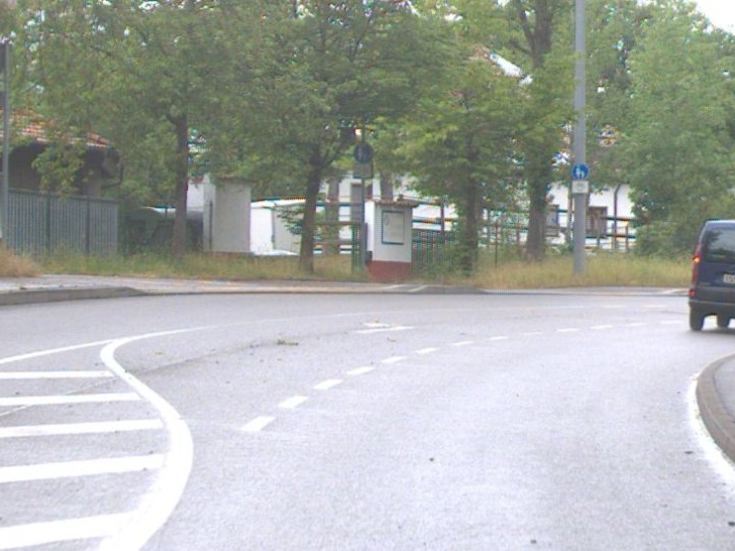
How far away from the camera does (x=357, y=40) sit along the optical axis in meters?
70.8

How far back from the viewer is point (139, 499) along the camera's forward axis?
1747 centimetres

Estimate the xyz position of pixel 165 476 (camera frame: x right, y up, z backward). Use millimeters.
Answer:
(-1092, -1083, -18809)

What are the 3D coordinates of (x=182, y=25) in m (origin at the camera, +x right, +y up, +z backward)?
(-3.31, 4.46, -62.36)

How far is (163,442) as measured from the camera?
70.1ft

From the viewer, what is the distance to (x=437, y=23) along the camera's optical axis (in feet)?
227

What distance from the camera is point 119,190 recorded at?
72630 mm

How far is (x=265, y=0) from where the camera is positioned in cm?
6451

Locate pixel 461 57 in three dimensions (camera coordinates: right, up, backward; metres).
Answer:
(1.91, 4.40, -70.10)

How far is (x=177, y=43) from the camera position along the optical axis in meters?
62.7

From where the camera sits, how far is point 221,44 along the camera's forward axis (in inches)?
2466

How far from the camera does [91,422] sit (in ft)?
75.0
